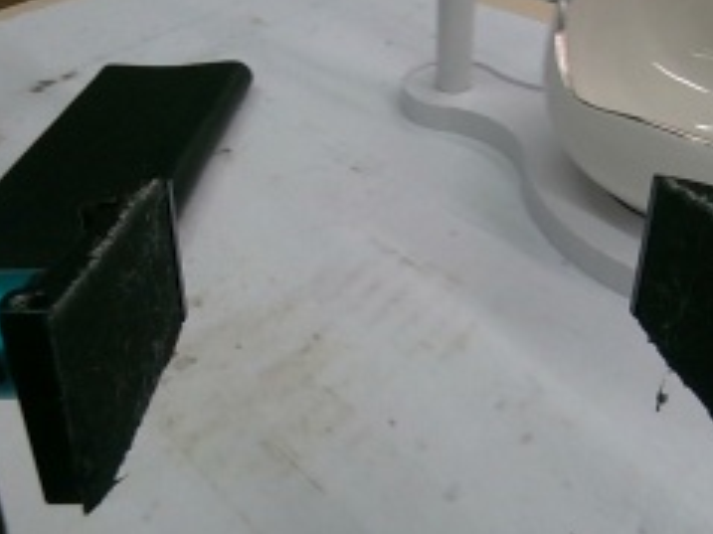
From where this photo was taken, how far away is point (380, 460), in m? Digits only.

0.211

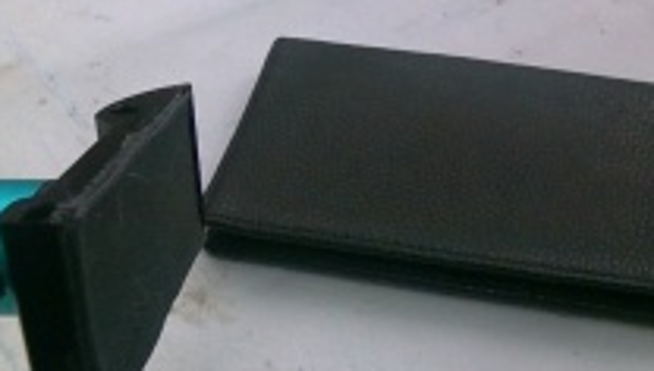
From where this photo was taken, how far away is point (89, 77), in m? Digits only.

0.263

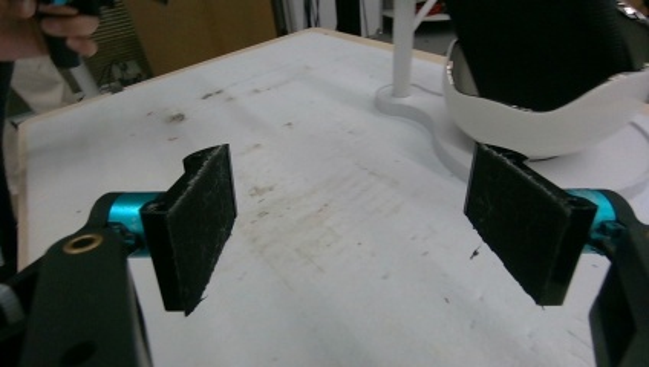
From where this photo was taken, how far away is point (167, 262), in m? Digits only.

0.073

